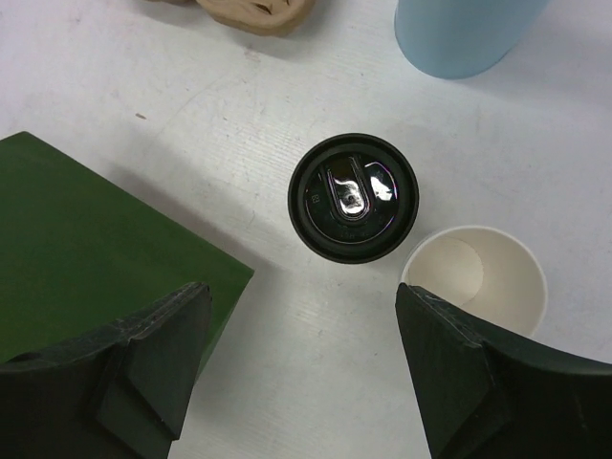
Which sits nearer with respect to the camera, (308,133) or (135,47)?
(308,133)

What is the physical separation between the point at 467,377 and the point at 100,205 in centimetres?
26.9

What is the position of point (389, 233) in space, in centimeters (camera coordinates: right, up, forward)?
(5.5, -0.4, 24.0)

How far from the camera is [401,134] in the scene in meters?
0.335

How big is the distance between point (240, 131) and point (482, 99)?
0.219m

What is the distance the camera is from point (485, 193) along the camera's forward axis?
325 mm

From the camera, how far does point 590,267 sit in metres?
0.312

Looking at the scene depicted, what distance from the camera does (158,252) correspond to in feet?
0.890

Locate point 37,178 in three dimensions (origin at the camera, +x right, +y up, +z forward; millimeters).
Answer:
(-190, 36, 266)

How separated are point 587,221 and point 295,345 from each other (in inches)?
10.90

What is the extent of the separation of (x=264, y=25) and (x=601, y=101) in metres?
0.283

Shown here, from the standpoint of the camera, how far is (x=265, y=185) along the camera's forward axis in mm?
358

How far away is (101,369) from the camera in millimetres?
73

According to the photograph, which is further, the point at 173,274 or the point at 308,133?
the point at 308,133

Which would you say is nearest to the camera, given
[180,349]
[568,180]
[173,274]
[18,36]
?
[180,349]

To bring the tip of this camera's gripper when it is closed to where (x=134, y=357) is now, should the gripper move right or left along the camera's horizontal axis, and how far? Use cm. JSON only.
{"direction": "left", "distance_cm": 3.6}

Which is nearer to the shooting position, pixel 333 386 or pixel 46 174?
pixel 46 174

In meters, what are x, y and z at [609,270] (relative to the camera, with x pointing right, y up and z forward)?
(0.255, -0.035, 0.310)

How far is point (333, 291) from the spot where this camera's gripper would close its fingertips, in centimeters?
20.8

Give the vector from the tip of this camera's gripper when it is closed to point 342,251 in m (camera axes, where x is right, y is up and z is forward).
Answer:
(0.028, 0.003, 0.096)

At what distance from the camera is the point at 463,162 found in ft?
1.073

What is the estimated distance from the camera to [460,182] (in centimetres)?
32.8

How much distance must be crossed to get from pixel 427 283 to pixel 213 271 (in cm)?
18.6

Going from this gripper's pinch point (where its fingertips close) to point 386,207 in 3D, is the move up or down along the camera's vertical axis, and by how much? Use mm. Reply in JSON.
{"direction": "up", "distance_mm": 32}

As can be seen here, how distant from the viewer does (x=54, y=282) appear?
9.03 inches

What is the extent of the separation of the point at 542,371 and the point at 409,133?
0.978 feet

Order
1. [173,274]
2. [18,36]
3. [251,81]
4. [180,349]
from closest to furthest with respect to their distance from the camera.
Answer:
1. [180,349]
2. [173,274]
3. [251,81]
4. [18,36]
